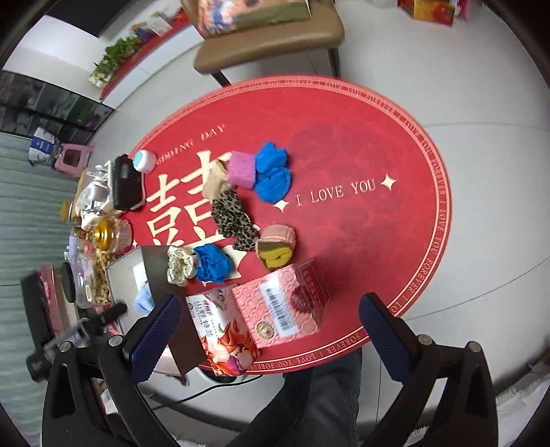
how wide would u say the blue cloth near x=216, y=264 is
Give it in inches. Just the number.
2.4
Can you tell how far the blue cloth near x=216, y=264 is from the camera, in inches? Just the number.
14.2
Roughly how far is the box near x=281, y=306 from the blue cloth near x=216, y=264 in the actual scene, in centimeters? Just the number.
18.7
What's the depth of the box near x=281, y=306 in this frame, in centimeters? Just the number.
20.5
